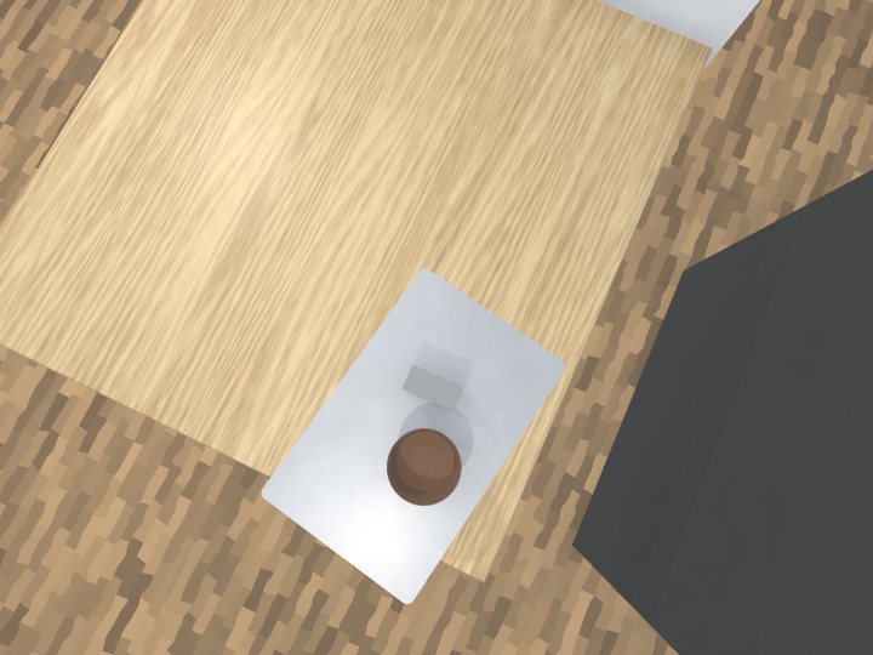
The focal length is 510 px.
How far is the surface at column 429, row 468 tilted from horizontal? About 0°.
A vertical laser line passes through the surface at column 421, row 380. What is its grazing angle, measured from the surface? About 90°.
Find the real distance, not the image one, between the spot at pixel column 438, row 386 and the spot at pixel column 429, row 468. About 11.8 cm.
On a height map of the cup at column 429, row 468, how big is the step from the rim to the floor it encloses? About 6.0 cm.
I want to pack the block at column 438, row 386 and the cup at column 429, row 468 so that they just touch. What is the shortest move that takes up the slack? About 2.9 cm.
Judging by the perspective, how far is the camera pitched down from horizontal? About 81°.
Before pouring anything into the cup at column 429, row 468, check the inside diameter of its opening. About 8.6 cm.
